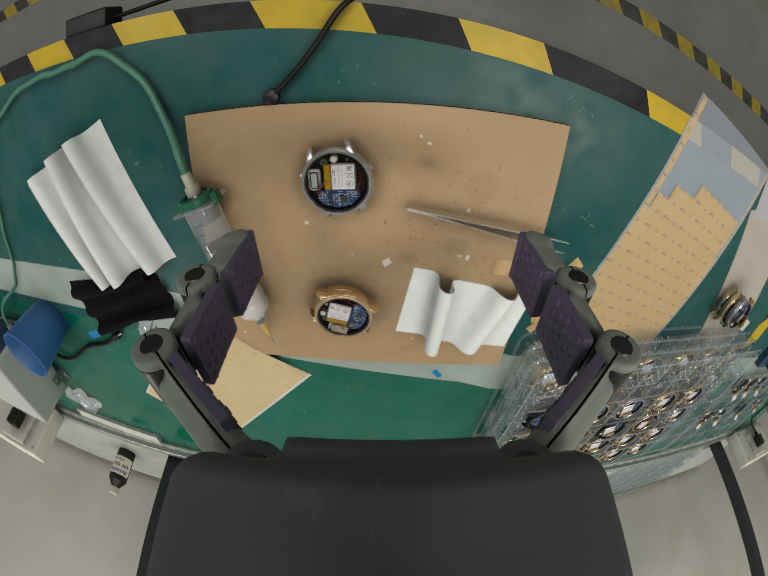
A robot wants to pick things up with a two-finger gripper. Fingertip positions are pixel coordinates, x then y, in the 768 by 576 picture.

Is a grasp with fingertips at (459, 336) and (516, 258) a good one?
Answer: No

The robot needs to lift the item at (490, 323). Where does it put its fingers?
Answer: [[456, 352], [507, 280]]

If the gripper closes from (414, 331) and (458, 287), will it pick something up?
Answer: No

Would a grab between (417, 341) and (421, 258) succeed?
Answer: No

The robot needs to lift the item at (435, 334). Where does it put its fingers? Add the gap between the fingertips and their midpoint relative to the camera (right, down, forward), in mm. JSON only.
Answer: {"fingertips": [[415, 308], [456, 311]], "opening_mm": 34, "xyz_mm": [42, 18, 277]}

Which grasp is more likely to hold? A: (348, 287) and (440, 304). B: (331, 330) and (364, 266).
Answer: B

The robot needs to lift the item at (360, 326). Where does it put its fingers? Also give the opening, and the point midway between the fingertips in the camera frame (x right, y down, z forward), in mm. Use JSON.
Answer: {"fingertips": [[299, 294], [391, 307]], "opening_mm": 74, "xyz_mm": [-30, 10, 272]}

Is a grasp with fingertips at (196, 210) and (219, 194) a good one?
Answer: No

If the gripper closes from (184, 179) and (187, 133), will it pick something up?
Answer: No

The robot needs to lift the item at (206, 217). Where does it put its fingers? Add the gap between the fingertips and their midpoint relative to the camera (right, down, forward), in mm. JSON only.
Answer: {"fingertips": [[174, 181], [205, 150]], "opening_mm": 35, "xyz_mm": [-127, -79, 193]}

